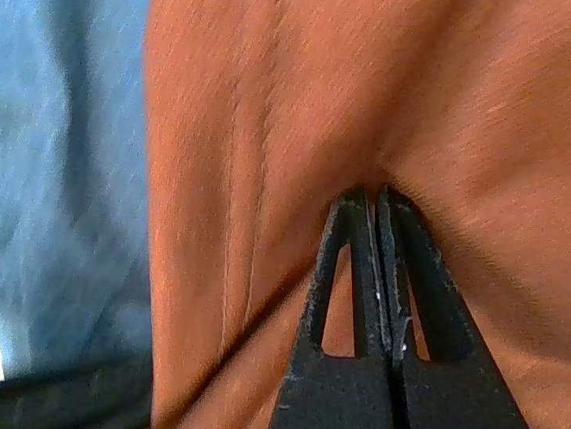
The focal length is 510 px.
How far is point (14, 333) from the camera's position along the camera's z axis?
176mm

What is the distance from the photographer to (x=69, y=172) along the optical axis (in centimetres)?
15.7

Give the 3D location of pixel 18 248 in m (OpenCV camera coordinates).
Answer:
(-0.086, 0.011, 0.171)

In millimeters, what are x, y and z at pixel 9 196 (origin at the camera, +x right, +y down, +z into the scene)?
(-88, -6, 168)

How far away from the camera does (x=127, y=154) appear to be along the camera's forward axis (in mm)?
151

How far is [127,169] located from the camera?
0.15 metres

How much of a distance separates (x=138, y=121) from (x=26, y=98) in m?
0.04

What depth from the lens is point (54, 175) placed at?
6.19 inches

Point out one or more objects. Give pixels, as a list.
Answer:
- shorts (569, 169)

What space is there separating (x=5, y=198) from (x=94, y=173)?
0.04 m

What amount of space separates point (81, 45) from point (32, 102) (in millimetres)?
24

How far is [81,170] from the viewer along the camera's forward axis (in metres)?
0.16

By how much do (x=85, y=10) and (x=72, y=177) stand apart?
0.05 meters

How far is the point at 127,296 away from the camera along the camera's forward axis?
167mm

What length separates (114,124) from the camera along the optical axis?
150 mm
